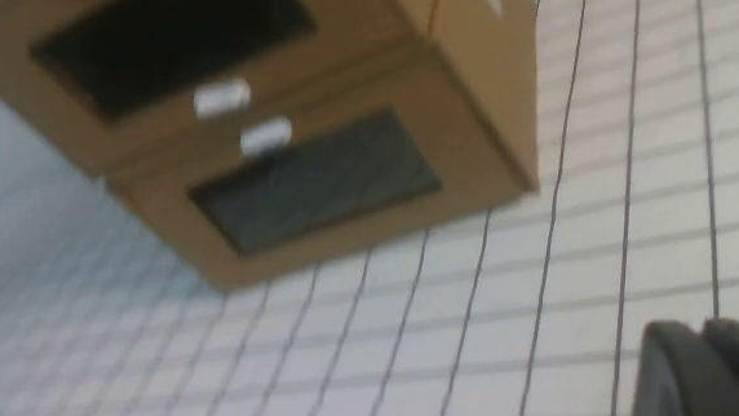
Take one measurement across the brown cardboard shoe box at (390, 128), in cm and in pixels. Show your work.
Actual span ≈ 34.9 cm
Opposite edges: (203, 273), (534, 19)
Span in pixels = √((534 - 203)² + (273 - 19)²) = 417 px
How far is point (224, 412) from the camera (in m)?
0.532
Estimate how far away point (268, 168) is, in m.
0.528
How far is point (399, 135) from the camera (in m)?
0.490
